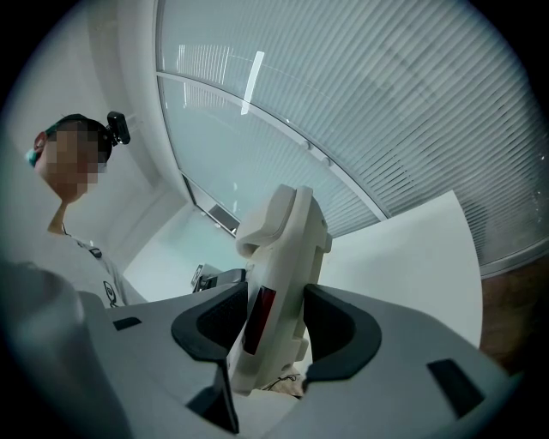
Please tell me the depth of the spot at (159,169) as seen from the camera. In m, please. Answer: That's 1.819 metres.
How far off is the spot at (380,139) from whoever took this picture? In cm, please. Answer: That's 30.0 centimetres.
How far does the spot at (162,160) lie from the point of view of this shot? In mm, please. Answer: That's 1409 millimetres.
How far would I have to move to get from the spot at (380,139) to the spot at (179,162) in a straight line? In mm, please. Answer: Around 1639 millimetres, point to point.
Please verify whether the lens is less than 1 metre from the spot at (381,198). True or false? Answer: true
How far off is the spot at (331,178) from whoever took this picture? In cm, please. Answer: Roughly 49.8 centimetres from the viewpoint.
